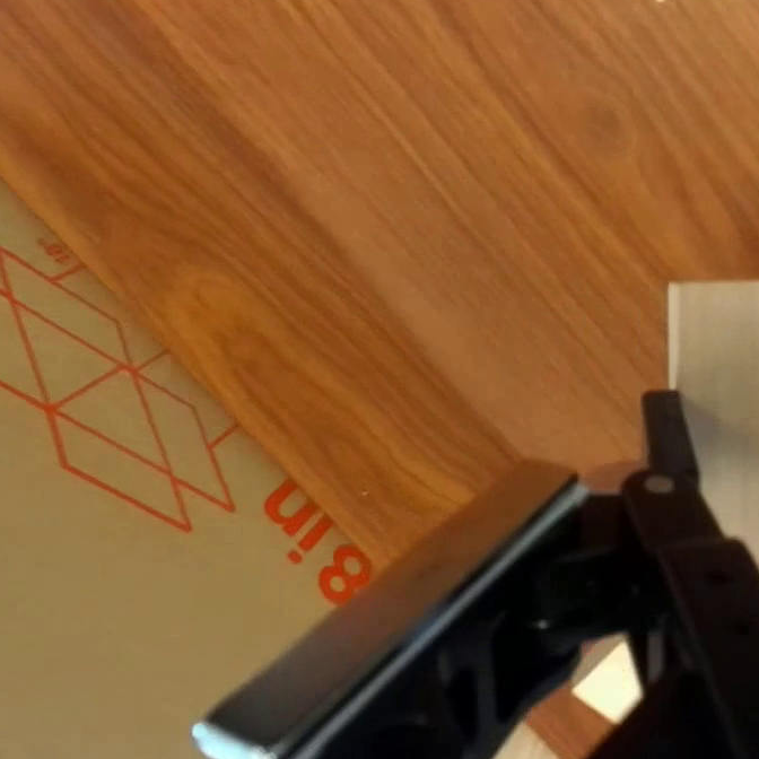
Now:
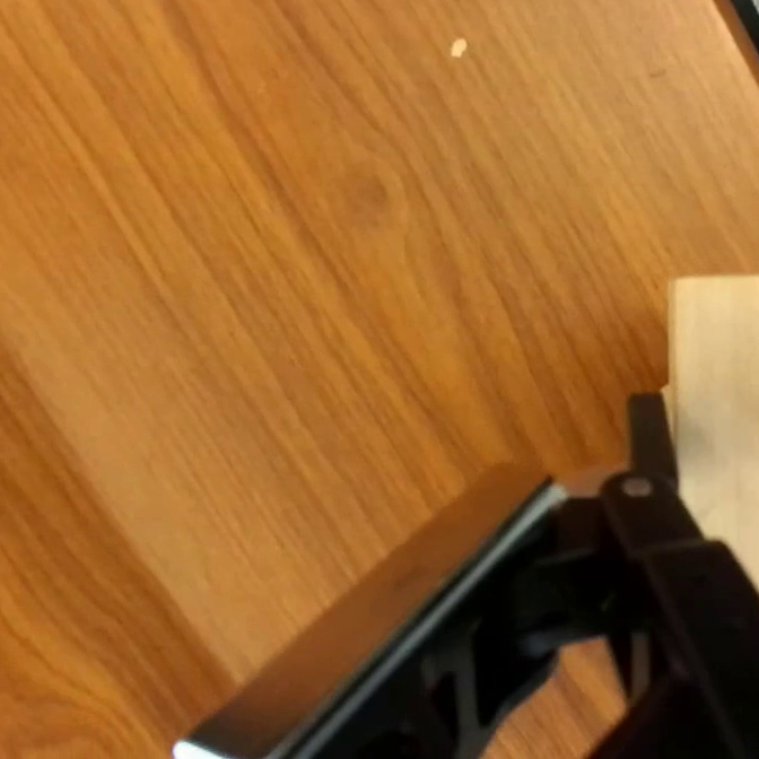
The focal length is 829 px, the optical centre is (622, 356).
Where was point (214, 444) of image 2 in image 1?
[517, 327]
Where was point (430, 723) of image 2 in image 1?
on the gripper
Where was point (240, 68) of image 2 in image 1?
[495, 40]
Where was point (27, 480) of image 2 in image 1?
[396, 366]
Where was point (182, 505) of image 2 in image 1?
[502, 372]
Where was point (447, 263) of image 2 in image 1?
[671, 169]
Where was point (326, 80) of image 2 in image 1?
[561, 38]
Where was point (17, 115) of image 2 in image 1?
[343, 105]
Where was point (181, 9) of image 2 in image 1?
[445, 1]
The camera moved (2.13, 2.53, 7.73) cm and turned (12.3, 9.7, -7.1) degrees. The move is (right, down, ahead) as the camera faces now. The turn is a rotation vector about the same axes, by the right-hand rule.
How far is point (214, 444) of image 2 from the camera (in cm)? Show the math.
In image 1: (517, 327)
Lens distortion: small
Without the rotation = (517, 327) rotated by (-12.3, -9.7, 7.1) degrees = (360, 486)
Parallax in x = 360 − 214 = 146 px
Pixels from centre = 360 − 622 = -262 px
Depth = (focal length × move right − pixels from centre × move ahead) ÷ parallax = (829 × 2.13 − (-262) × 7.73) ÷ 146 = (1765.77 − (-2025.26)) ÷ 146 = 3791.03 ÷ 146 = 26.0 cm
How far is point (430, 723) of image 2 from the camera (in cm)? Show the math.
In image 1: it moves with the camera, so can't triangulate
Depth by eye ≈ 8.4 cm
